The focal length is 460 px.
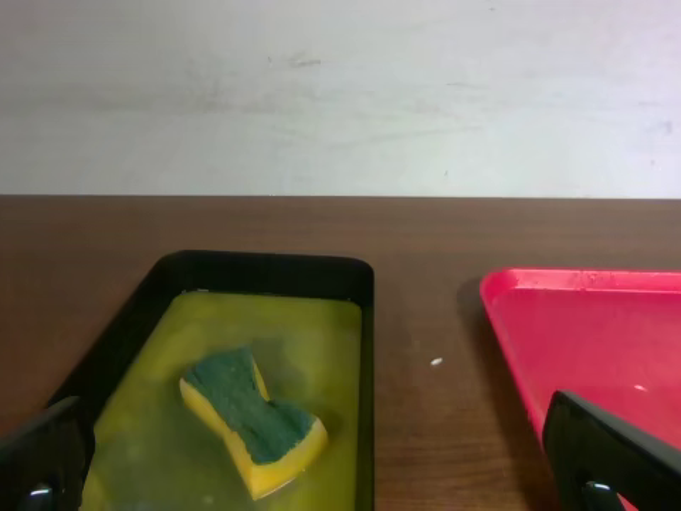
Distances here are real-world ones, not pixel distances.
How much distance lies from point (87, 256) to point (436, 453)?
39.9 centimetres

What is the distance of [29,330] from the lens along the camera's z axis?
0.371 m

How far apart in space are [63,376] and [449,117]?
0.494 m

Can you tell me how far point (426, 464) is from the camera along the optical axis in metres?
0.277

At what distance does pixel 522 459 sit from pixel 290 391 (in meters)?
0.154

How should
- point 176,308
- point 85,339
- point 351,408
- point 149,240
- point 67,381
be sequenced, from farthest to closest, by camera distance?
point 149,240, point 176,308, point 85,339, point 351,408, point 67,381

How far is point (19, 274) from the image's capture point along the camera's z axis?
44.3 centimetres

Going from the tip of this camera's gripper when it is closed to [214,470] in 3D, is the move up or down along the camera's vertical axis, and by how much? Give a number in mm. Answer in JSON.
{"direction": "down", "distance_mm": 91}

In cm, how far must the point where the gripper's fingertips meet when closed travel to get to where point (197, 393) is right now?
21.4

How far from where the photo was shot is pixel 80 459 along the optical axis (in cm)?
8.6

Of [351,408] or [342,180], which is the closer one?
[351,408]

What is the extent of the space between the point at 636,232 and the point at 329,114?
1.281 ft

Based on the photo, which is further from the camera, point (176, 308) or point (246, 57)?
point (246, 57)

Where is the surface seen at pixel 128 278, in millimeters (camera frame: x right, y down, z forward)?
(-207, 23, 441)

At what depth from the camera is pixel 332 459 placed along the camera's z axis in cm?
27.4

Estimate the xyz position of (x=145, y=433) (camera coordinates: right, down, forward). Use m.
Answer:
(-0.123, 0.112, 0.283)

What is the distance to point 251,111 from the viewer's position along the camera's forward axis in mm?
568

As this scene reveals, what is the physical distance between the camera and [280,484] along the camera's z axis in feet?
0.819

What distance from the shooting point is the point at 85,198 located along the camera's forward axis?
1.985ft

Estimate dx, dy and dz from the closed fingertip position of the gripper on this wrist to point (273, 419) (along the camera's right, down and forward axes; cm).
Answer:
(-3.4, 6.1, 16.9)

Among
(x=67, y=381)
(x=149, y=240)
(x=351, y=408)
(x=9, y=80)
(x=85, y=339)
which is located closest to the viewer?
(x=67, y=381)

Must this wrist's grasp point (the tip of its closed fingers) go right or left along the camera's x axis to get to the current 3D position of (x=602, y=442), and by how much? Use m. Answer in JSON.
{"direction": "right", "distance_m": 0.049}

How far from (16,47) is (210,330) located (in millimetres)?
442

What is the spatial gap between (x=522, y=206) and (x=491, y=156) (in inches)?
3.00

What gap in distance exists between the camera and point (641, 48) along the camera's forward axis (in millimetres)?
543

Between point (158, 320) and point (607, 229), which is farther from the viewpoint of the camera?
point (607, 229)

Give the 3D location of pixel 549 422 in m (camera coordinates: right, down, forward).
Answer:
(0.042, 0.034, 0.095)
